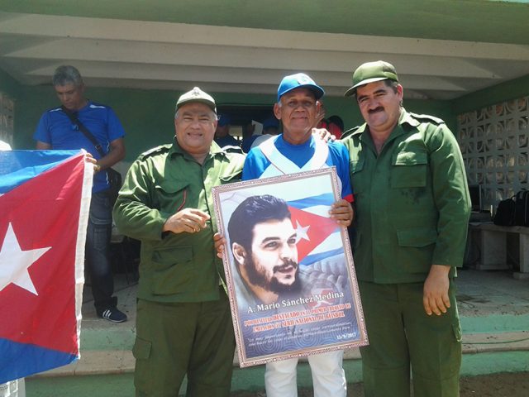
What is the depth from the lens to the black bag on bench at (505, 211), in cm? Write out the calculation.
Edges: (507, 198), (507, 226)
Physical span parallel to the image plane ≈ 35.9 cm
Apparent span = 226 − 198 = 28 px
Focal length ≈ 470 px
Distance = focal length × physical span / apparent span = 470 × 35.9 / 28 = 602.6 cm
